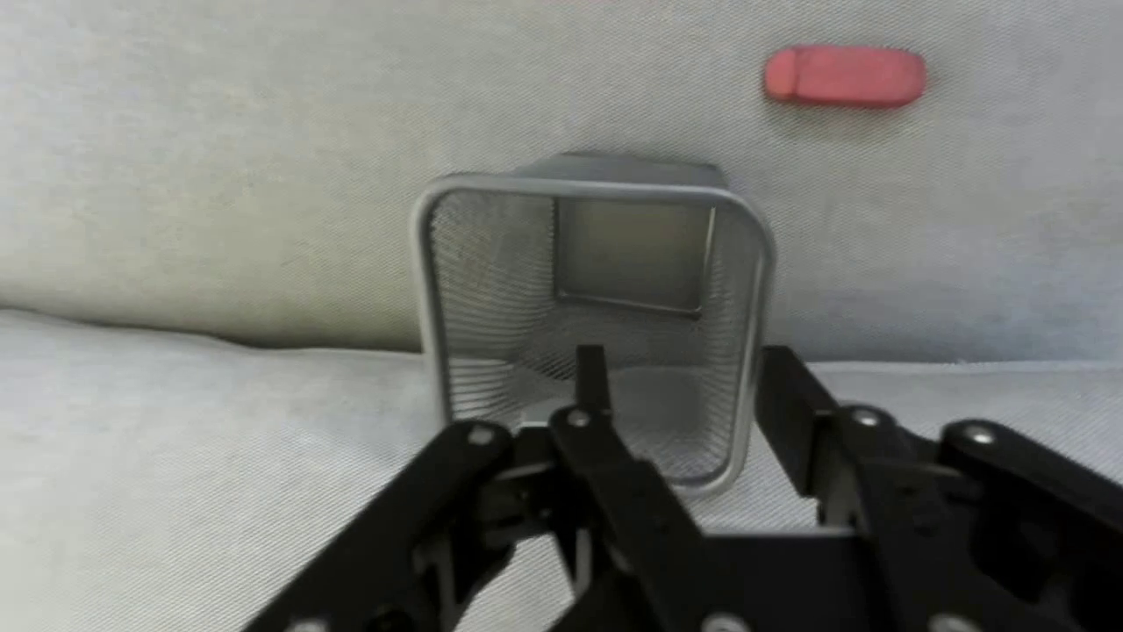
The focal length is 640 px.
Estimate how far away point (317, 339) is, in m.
0.328
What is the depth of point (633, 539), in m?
0.086
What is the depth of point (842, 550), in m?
0.093
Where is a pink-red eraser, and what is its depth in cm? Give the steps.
Position in the image: (847, 75)
Edge pixels: (764, 71), (926, 81)
Apparent span = √((926 − 764)² + (81 − 71)²) = 162 px
Physical span ≈ 6.1 cm
Distance = focal length × physical span ÷ apparent span = 640 × 6.1 ÷ 162 = 24.1 cm
